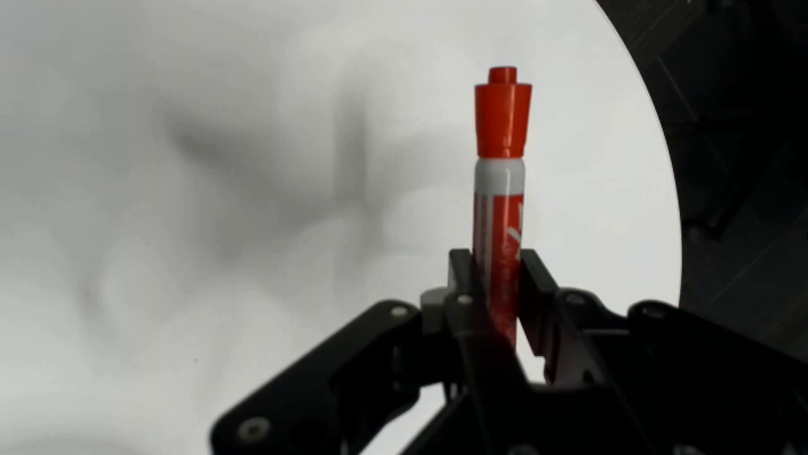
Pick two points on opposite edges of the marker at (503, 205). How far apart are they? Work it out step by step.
Physical size: about 1.6 cm
Opposite edges: (474, 204), (522, 207)
Size in pixels = sqrt((522 - 474)^2 + (207 - 204)^2) = 48 px
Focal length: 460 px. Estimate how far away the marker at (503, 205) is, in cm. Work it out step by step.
Distance = focal length * physical size / size in pixels = 460 * 1.6 / 48 = 15.3 cm
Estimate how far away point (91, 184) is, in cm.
22.9
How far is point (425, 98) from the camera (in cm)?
25.7
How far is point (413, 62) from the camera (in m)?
0.25
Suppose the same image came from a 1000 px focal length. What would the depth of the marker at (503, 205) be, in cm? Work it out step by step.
Distance = focal length * physical size / size in pixels = 1000 * 1.6 / 48 = 33.3 cm
